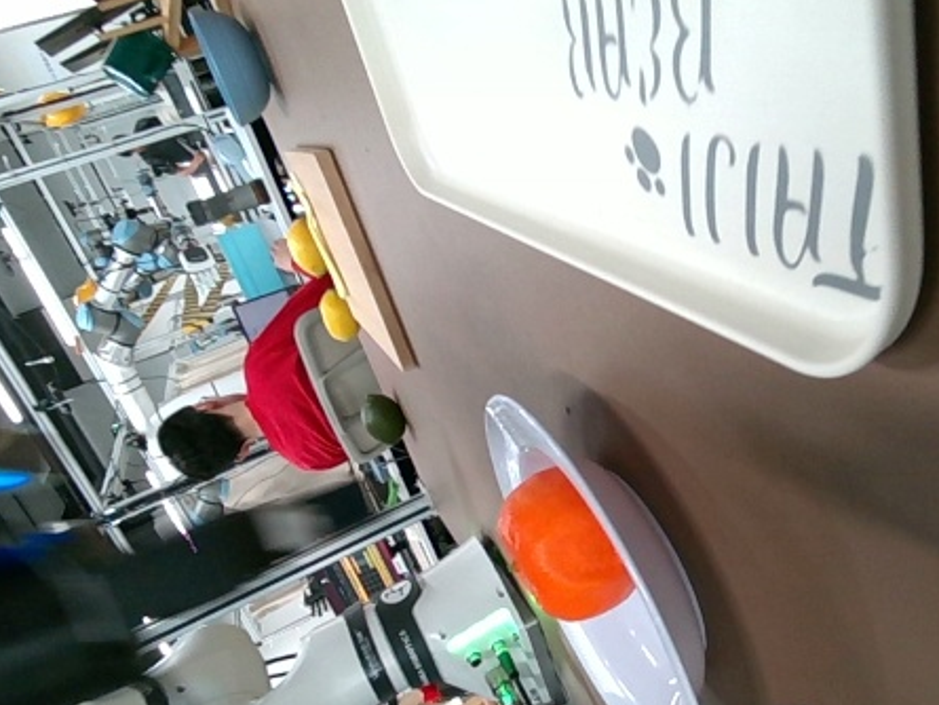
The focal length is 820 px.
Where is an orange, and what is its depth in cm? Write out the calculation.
Location: (570, 564)
Endpoints: (520, 486), (601, 612)
Span in pixels = √((601 − 520)² + (612 − 486)²) = 150 px
Actual span ≈ 6.8 cm
Distance from the camera = focal length × actual span ÷ span in pixels = 820 × 6.8 ÷ 150 = 37.2 cm
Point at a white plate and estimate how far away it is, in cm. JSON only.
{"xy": [640, 653], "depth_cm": 44.5}
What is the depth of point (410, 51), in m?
0.394
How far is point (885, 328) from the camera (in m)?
0.161
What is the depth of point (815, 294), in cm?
18.7
